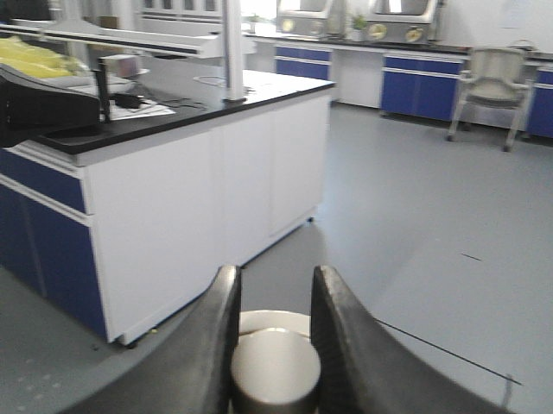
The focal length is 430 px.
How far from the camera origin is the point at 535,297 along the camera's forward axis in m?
1.84

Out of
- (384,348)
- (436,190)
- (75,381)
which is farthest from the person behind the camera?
(436,190)

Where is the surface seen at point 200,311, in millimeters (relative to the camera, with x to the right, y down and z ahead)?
(-16, 25, 89)

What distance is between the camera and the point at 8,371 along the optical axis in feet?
4.58

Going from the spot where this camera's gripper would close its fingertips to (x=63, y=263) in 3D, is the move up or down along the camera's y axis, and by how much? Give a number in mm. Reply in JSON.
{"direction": "down", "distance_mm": 204}

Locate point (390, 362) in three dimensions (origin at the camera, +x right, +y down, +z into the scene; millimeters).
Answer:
(19, 29, 73)

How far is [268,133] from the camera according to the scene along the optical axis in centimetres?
180.7

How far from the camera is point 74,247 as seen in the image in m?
1.35

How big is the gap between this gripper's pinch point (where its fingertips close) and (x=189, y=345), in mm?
46

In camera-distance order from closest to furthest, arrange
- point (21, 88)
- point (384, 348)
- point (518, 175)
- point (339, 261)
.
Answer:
point (384, 348) < point (21, 88) < point (339, 261) < point (518, 175)

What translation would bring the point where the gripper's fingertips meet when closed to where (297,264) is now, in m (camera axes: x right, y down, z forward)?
(0.099, 0.306, 1.896)

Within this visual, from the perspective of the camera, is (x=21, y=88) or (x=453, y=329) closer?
(x=21, y=88)

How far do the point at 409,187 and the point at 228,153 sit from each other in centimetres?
169.0

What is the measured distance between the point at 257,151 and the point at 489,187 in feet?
6.38

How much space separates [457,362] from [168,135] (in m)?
1.25

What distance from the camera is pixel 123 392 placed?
6.4 cm

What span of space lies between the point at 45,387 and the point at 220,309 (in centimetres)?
155.0

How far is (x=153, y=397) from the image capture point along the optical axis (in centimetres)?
6.1

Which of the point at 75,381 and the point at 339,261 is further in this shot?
the point at 339,261

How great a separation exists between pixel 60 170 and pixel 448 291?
1584mm

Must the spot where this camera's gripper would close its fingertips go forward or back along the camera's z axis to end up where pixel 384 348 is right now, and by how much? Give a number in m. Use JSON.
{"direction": "back", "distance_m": 0.044}

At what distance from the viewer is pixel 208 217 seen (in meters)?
1.64

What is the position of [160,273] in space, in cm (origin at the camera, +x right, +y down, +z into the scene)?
(-41.3, 28.5, 151.5)

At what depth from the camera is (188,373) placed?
6.7 centimetres

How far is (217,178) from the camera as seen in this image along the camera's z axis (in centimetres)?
162.3

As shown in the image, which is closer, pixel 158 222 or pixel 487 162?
pixel 158 222

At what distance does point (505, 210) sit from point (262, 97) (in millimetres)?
1789
